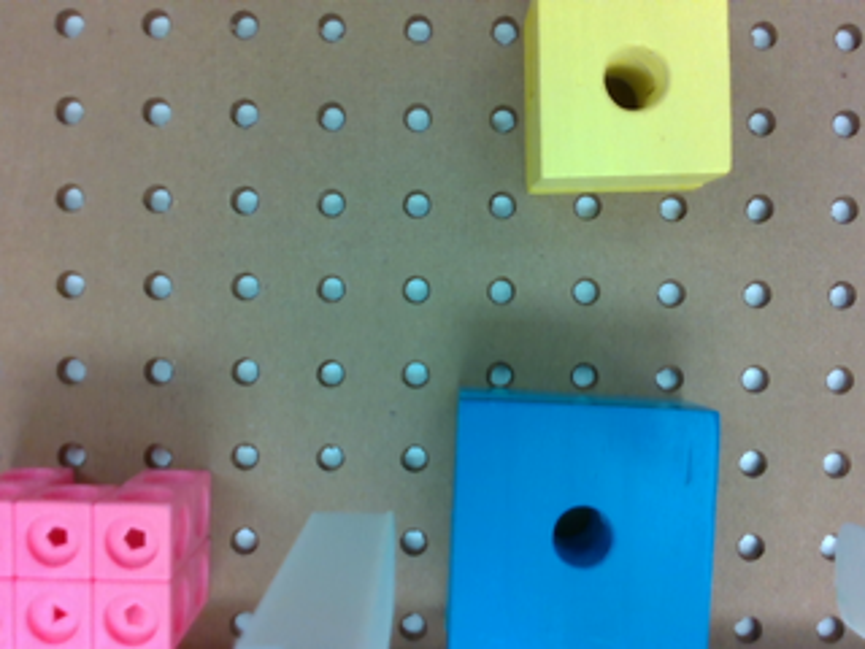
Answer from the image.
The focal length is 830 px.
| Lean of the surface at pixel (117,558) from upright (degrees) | 81 |
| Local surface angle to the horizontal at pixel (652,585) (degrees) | 1 |
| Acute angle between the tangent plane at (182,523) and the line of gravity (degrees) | 2 |
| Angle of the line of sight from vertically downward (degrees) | 2 |
